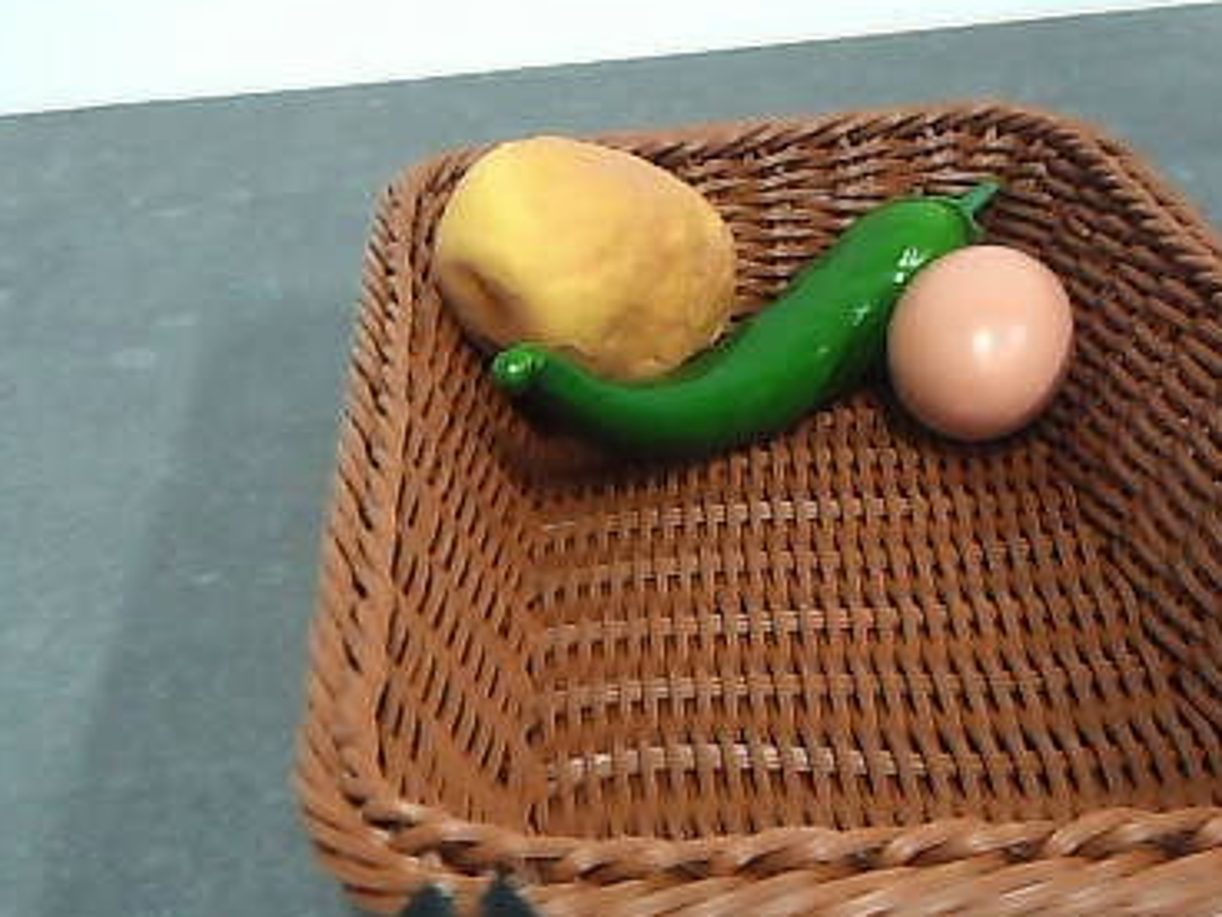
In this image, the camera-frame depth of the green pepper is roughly 37.1 centimetres.
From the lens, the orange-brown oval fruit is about 34.6 centimetres away.
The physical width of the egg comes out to 4.1 centimetres.
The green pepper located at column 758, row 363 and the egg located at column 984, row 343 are 5.2 centimetres apart.
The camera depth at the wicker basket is 19.6 centimetres.
